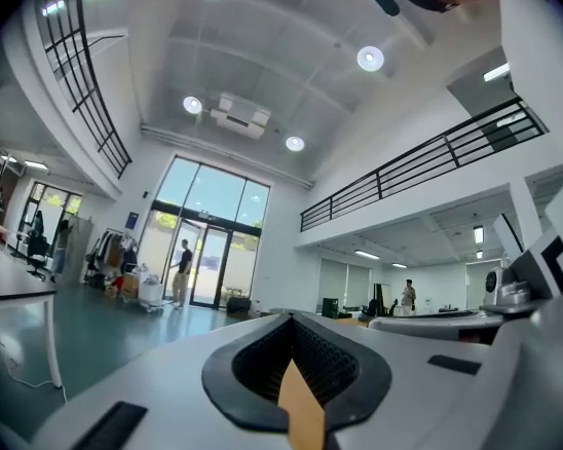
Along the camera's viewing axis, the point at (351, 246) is 4.402 m out.
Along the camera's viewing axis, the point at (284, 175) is 5.102 m out.
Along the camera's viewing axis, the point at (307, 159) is 5.489 m out.
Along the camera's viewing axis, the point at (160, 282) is 3.298 m out.
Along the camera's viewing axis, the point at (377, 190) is 2.696 m out.
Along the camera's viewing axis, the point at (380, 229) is 3.011 m out.
